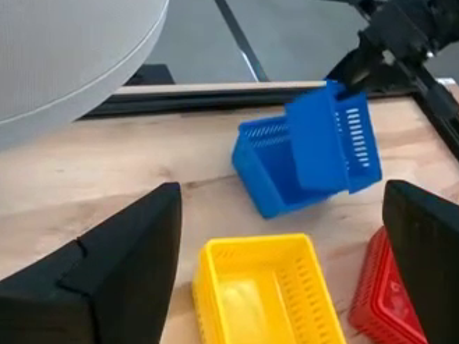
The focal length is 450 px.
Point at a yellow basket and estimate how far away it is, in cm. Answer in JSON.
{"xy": [269, 323], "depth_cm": 43.9}
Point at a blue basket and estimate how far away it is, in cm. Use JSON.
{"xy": [262, 160], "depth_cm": 53.0}
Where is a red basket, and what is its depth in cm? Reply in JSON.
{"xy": [384, 321], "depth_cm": 44.7}
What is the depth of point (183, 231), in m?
0.467
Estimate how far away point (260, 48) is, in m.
2.313
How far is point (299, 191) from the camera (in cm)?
52.6
